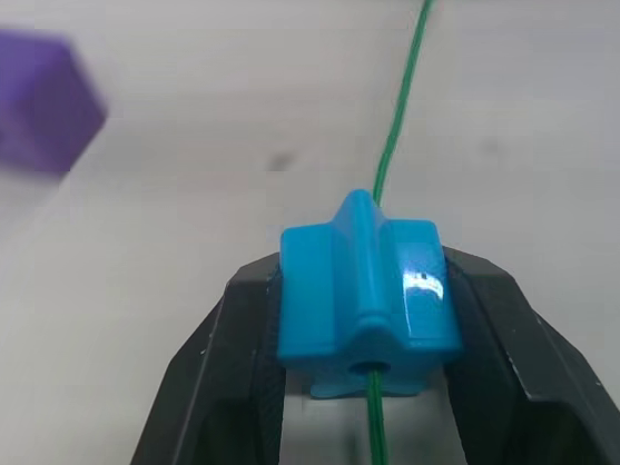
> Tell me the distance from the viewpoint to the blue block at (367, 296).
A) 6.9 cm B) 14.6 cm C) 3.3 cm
A) 6.9 cm
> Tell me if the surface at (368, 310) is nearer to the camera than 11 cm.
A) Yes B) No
A) Yes
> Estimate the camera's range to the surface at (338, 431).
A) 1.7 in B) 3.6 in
B) 3.6 in
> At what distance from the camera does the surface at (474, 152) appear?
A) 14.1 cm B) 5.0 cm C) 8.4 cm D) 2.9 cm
A) 14.1 cm
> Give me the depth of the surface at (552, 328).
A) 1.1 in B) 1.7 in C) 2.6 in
C) 2.6 in
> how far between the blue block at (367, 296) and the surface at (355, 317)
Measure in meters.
0.004 m.
